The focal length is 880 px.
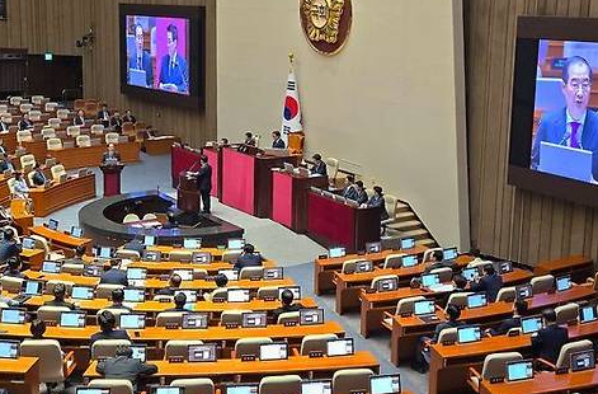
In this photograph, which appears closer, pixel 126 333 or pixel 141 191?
pixel 126 333

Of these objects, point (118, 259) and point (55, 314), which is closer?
point (55, 314)

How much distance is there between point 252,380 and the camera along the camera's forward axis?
9264 millimetres

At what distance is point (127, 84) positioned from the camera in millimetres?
28786

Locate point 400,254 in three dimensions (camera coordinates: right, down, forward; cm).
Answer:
(168, 96, 1446)

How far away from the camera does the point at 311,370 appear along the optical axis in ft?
30.2

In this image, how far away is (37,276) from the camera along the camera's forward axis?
514 inches

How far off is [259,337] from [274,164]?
9011 millimetres

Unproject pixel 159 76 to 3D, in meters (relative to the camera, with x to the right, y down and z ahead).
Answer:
(-4.27, -3.67, 27.10)

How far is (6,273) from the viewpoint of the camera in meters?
13.3

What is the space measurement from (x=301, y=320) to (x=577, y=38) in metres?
6.87

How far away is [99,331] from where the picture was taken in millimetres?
10478

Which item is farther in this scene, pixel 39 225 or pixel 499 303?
pixel 39 225

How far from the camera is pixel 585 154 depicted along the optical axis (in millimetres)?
14132

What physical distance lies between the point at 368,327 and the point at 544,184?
15.4 feet

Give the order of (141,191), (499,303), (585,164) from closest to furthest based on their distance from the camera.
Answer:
(499,303) < (585,164) < (141,191)

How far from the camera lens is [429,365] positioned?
10.4m

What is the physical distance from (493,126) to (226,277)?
20.3ft

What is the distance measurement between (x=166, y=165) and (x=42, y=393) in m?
15.9

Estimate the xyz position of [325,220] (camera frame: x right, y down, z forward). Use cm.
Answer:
(52, 45, 1690)

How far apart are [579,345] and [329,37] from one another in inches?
468

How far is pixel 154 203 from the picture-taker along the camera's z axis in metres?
19.8

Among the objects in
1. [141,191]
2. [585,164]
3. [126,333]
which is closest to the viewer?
[126,333]
